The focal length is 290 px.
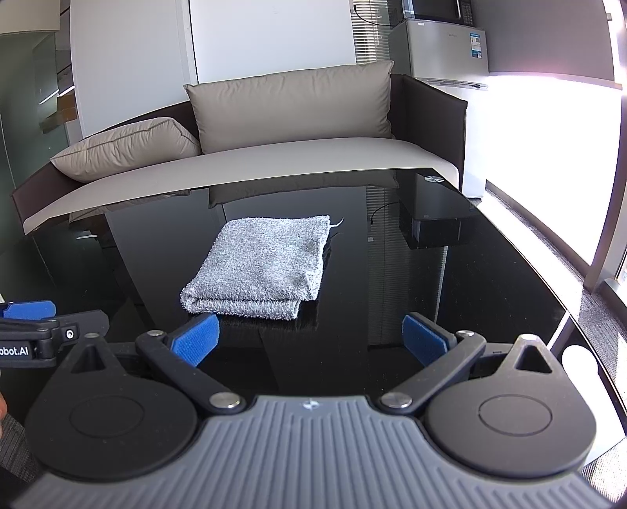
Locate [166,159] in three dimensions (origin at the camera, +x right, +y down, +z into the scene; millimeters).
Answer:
(-707, -436, 1250)

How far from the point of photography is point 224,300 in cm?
24.8

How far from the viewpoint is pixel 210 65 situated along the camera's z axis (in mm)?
1351

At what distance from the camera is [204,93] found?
116.2 centimetres

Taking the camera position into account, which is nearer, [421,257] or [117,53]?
[421,257]

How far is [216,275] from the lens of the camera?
26.2cm

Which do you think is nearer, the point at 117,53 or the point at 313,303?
the point at 313,303

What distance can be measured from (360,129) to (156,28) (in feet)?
4.639

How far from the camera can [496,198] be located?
1454 mm

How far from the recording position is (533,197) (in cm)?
108.0

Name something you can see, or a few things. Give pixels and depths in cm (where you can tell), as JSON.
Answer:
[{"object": "glossy black table", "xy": [450, 282], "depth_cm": 25.1}, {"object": "low sofa", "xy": [250, 156]}]

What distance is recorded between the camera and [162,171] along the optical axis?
3.401 feet

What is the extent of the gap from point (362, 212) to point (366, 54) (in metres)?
1.732

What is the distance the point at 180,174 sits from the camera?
36.69 inches

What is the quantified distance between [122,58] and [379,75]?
159.1 cm

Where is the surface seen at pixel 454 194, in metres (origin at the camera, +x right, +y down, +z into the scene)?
(0.235, -0.089, 0.432)

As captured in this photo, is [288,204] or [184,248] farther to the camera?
[288,204]

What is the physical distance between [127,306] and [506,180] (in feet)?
5.639
